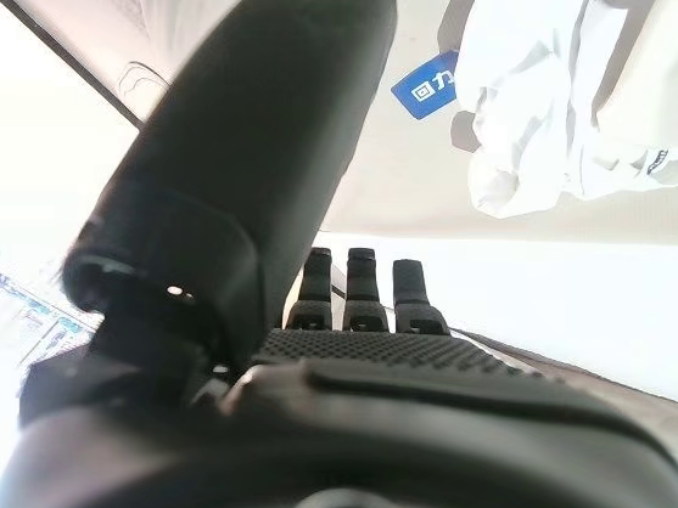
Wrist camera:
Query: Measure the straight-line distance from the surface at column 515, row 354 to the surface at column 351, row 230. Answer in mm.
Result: About 476 mm, straight-line.
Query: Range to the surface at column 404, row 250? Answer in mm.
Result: Somewhere near 798 mm.
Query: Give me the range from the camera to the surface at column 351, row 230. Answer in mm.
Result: Its depth is about 863 mm.
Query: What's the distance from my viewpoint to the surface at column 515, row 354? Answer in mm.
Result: It's 915 mm away.
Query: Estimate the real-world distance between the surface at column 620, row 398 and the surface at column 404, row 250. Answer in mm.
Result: Somewhere around 487 mm.
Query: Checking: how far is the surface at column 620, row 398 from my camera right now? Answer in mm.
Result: The camera is 775 mm from the surface at column 620, row 398.
